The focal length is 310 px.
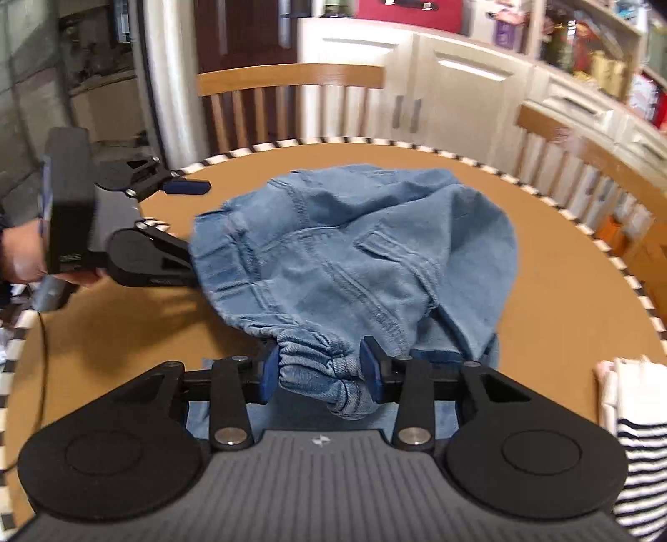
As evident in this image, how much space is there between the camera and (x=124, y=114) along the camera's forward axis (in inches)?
85.04

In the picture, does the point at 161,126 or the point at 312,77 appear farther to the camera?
the point at 161,126

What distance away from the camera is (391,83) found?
1.00 meters

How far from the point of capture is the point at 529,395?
6.5cm

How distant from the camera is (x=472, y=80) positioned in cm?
88.0

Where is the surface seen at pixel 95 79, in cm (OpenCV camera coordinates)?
(-245.1, -210.1, 216.4)

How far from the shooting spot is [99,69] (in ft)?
7.33

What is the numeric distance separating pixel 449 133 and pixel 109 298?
121.0 centimetres

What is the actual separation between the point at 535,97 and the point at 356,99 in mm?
710

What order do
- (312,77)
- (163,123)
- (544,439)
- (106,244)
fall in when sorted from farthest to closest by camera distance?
(163,123) > (312,77) > (106,244) > (544,439)

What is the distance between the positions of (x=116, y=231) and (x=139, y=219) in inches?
0.99

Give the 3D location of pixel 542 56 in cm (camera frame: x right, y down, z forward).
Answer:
(82.9, -82.2, 73.3)

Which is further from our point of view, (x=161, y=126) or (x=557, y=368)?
(x=161, y=126)

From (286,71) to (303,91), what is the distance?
20.66 inches

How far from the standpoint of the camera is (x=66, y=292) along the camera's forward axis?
0.20 meters

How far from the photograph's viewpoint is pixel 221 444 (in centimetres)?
5.3

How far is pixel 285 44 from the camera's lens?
1425 mm

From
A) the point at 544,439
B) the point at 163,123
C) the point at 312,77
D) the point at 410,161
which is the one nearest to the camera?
the point at 544,439

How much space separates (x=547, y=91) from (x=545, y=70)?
8.1 cm

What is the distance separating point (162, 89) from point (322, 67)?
159.3 cm

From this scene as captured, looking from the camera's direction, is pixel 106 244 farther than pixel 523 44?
No

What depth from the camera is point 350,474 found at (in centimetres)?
4.7

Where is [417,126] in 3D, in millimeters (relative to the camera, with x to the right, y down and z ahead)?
(370, -578, 1086)
